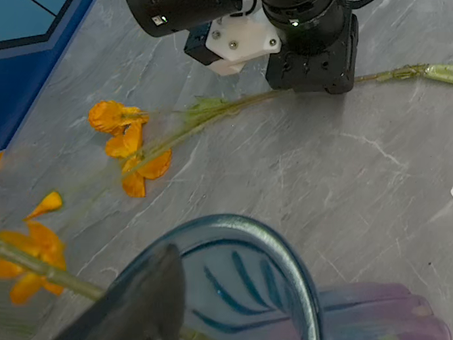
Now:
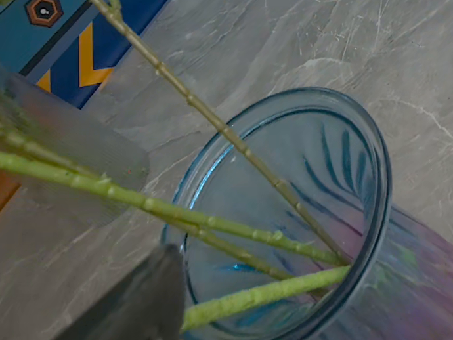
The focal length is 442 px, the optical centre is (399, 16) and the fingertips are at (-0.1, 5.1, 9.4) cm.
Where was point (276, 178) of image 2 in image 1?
[194, 332]
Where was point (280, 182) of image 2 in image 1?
[198, 335]
